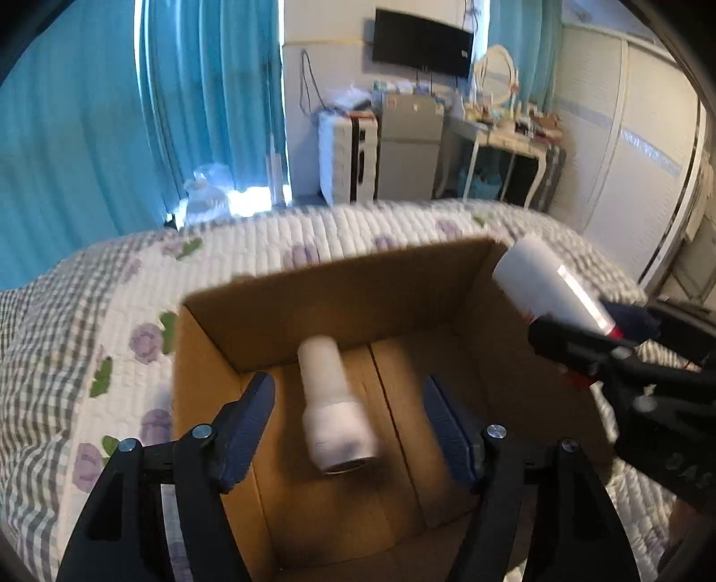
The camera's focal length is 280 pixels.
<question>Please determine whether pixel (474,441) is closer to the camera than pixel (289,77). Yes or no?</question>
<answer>yes</answer>
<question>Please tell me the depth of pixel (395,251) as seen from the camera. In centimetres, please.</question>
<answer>16 cm</answer>
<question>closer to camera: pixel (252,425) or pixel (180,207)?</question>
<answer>pixel (252,425)</answer>
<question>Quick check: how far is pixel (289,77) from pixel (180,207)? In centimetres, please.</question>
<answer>106 cm</answer>
